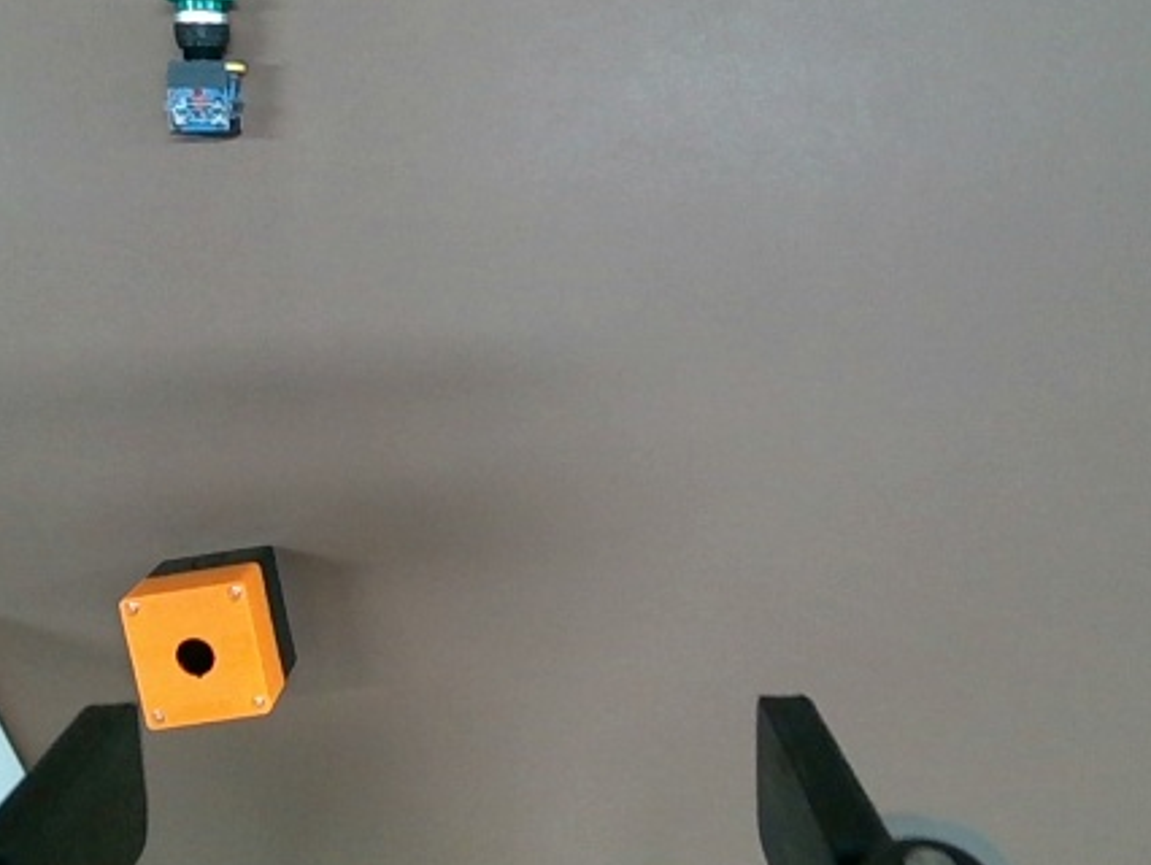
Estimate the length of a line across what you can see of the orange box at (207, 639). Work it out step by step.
Physical size ≈ 8.8 cm
Opposite edges: (131, 652), (288, 626)
Size in pixels = sqrt((288 - 131)^2 + (652 - 626)^2) = 159 px
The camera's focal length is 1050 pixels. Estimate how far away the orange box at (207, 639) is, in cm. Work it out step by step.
Distance = focal length * physical size / size in pixels = 1050 * 8.8 / 159 = 58.1 cm
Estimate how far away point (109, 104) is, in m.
0.60
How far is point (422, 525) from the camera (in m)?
0.63
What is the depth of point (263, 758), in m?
0.65
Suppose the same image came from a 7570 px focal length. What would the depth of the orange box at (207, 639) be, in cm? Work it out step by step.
Distance = focal length * physical size / size in pixels = 7570 * 8.8 / 159 = 419.0 cm
